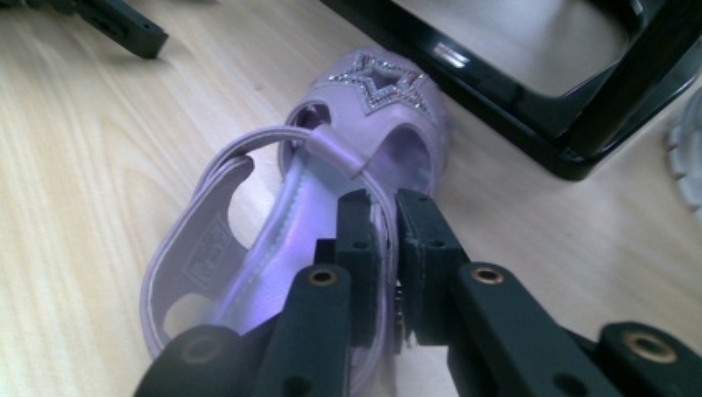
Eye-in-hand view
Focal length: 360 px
In camera coordinates, the point at (538, 103) has a depth of 18.6 cm.
The real-world distance between the point at (586, 290) and the point at (149, 234) is approximately 18.3 cm.
Out of the point at (252, 207) and the point at (345, 239), the one further from the camera is the point at (252, 207).
The nearer to the camera, of the point at (35, 373) and the point at (586, 290), is the point at (35, 373).
From the camera, the point at (149, 234) is more distant than the point at (287, 202) by 3.0 cm.
